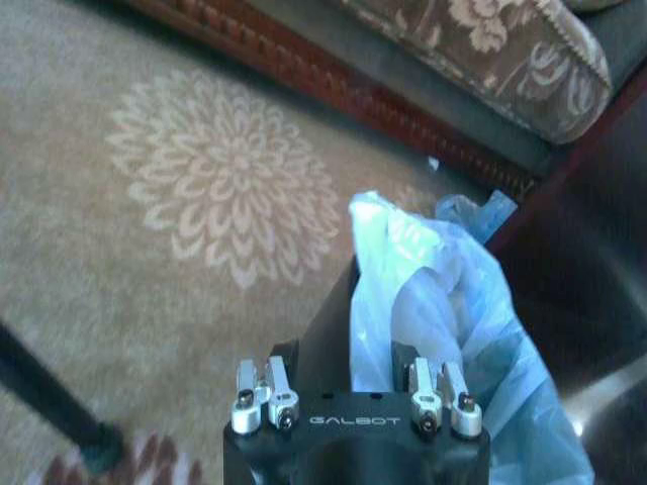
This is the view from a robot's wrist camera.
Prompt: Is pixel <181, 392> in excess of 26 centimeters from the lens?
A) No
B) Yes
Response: B)

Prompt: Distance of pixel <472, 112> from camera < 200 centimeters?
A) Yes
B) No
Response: A)

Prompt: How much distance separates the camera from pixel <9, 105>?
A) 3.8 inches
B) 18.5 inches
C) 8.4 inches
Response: B)

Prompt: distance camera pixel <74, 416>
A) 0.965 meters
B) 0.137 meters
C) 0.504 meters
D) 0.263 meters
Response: D)

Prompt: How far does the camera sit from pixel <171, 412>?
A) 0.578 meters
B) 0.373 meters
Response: B)

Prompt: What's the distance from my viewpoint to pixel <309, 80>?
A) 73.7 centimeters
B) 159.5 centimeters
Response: A)

